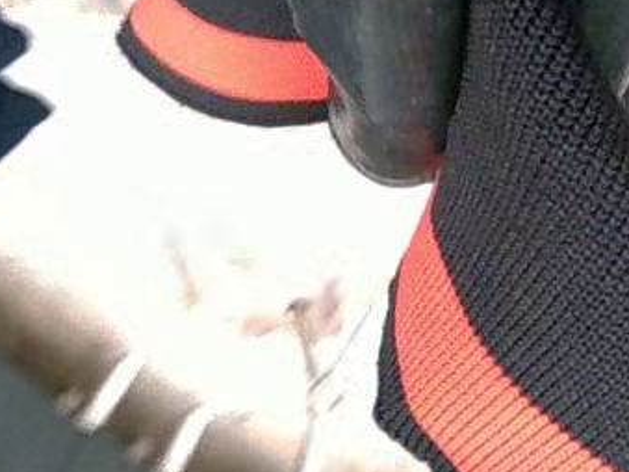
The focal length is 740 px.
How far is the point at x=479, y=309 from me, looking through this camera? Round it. 0.06 m.
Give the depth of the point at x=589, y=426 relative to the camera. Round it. 0.06 m.
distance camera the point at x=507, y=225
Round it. 0.06 m.
